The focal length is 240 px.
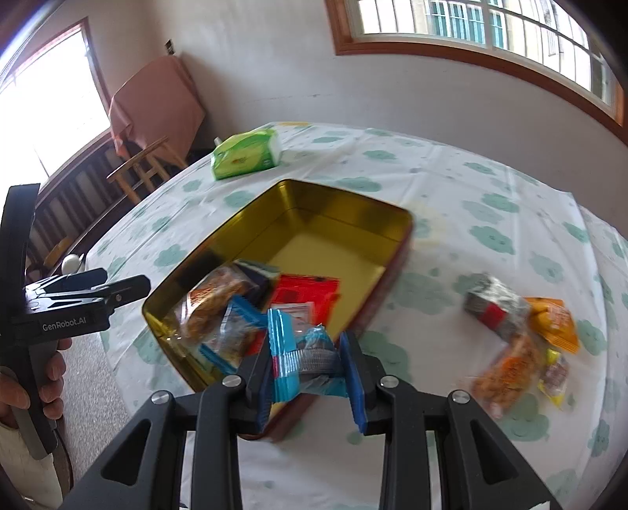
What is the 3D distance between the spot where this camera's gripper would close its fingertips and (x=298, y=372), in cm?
4.3

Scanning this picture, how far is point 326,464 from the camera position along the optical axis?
13.5 centimetres

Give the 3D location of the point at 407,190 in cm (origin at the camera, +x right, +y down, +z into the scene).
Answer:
(14.5, -12.0, 32.2)

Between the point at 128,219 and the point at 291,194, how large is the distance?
45.0cm

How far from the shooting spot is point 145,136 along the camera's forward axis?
1489mm

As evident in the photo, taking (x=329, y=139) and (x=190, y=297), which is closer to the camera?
(x=190, y=297)

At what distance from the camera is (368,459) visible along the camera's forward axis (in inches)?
5.22

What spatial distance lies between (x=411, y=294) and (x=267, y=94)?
1700mm

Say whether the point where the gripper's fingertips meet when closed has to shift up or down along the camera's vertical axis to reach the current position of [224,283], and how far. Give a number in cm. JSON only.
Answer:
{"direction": "up", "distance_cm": 2.5}

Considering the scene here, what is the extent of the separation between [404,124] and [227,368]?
4.114ft

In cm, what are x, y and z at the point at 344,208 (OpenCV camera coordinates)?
(4.0, -7.3, 27.2)

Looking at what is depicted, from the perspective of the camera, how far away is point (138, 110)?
4.329 feet

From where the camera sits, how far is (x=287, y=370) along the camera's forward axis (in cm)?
8.5

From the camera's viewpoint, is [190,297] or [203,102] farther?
[203,102]

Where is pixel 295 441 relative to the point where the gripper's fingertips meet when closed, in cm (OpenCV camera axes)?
(-1.2, 9.3, 2.1)

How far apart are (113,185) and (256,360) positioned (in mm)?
2809

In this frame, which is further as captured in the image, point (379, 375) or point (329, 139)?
point (329, 139)

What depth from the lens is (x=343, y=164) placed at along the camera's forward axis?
15.65 inches

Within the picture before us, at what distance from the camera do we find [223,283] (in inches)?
8.43

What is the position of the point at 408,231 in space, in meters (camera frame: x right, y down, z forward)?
(0.088, -0.035, 0.199)

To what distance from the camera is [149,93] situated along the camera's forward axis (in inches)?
51.62

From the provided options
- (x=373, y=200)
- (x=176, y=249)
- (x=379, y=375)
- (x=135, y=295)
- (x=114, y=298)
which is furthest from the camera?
(x=176, y=249)

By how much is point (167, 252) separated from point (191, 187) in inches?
8.23

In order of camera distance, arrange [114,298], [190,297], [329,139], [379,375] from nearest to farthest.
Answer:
[379,375]
[114,298]
[190,297]
[329,139]

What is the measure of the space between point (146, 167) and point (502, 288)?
141.4 cm

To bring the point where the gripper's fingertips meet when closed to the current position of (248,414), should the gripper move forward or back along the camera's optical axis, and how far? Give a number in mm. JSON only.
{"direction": "back", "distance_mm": 66}

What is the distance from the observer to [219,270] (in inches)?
8.90
